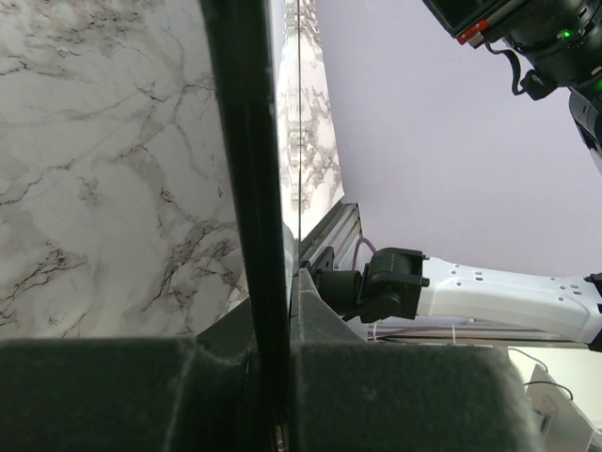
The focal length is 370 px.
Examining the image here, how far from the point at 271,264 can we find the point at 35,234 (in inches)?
6.63

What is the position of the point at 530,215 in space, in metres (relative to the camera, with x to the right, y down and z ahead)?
(0.422, -0.029, 0.680)

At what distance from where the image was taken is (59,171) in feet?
0.622

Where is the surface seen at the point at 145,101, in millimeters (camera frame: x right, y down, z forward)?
(-107, -88, 248)

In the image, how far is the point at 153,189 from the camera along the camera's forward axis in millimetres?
251

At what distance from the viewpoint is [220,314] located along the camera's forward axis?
31.7 cm

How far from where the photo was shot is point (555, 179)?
647 millimetres

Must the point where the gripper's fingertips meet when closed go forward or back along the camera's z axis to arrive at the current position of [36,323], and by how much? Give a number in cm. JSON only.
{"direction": "forward", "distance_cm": 2.5}

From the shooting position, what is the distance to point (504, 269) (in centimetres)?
72.8

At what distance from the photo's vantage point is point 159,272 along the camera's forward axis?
25.2 cm

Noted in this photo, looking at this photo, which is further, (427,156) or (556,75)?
(427,156)

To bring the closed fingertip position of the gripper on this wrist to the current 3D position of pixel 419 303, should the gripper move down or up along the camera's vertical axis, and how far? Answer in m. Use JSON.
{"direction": "down", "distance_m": 0.070}

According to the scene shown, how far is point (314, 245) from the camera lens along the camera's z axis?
56.2 cm

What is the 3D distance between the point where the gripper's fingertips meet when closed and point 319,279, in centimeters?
36.5

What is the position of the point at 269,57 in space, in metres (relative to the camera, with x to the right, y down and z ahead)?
(-0.004, -0.021, 0.045)

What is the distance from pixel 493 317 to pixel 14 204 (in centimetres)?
45.7

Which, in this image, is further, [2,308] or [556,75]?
[556,75]

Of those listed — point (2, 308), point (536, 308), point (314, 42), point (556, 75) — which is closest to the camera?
point (2, 308)

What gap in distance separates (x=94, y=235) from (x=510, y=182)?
0.685 meters

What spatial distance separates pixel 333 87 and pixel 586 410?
75.9 centimetres

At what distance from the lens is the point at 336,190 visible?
67.5 cm

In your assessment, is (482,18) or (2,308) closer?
(2,308)

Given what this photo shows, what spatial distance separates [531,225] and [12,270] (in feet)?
2.509

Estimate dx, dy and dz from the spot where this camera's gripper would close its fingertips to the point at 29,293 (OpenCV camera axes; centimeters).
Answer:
(-12.3, 1.1, 2.3)

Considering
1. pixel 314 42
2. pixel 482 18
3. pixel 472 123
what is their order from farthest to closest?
pixel 472 123 > pixel 314 42 > pixel 482 18

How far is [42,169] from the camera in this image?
0.182 meters

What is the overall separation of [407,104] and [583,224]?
0.386 metres
